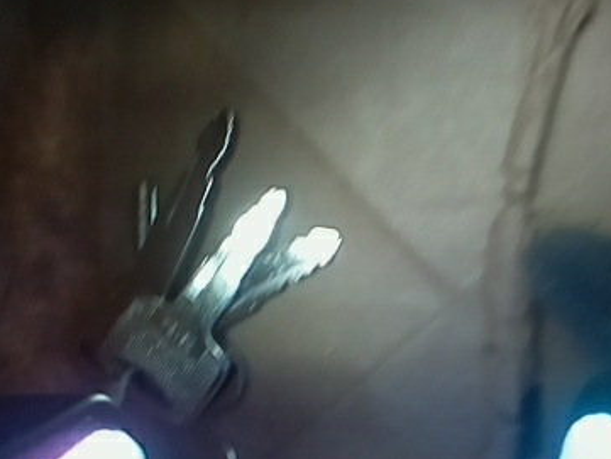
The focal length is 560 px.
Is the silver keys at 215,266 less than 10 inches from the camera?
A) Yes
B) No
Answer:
A)
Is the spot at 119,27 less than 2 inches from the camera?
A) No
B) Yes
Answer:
A)
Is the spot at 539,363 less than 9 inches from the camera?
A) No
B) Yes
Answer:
B)
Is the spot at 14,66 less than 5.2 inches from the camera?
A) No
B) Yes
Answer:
B)
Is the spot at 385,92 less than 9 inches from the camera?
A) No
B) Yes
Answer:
B)
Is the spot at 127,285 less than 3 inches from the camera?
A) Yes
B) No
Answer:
B)
